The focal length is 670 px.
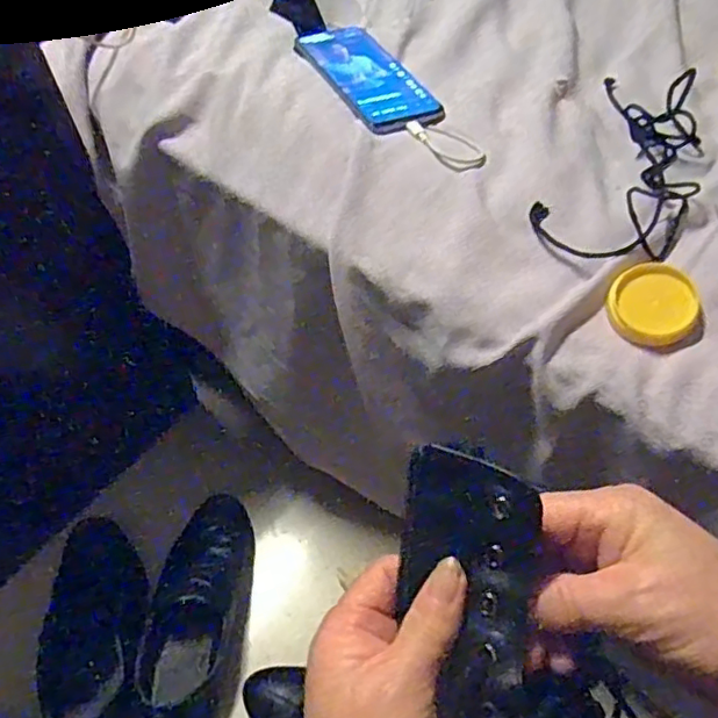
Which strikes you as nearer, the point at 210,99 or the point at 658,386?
the point at 658,386

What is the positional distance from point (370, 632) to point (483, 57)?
0.526 meters

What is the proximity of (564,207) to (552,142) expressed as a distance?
73 mm

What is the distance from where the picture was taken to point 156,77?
603 mm

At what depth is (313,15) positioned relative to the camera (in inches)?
25.19

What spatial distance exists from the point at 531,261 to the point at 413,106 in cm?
18.9

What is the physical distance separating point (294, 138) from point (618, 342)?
0.303 m

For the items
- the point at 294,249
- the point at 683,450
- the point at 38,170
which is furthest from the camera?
the point at 38,170

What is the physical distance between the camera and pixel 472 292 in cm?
47.7

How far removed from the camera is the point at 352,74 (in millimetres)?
589

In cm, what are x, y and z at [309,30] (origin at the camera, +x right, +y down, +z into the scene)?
(-4.7, -31.4, 63.6)

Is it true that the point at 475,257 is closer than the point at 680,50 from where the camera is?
Yes

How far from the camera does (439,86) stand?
586 mm

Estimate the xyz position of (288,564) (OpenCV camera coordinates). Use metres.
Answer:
(-0.091, 0.265, 0.860)

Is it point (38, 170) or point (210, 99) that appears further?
point (38, 170)

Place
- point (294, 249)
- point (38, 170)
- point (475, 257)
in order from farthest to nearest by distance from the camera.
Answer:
point (38, 170), point (294, 249), point (475, 257)

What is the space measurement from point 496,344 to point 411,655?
10.12 inches

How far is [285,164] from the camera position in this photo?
1.790 feet

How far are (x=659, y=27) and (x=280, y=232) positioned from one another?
41.1cm

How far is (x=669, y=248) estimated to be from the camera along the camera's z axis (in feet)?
1.514

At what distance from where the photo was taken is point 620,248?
0.462 m

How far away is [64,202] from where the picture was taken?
0.832 m

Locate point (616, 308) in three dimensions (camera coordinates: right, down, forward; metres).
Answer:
(0.174, -0.034, 0.449)
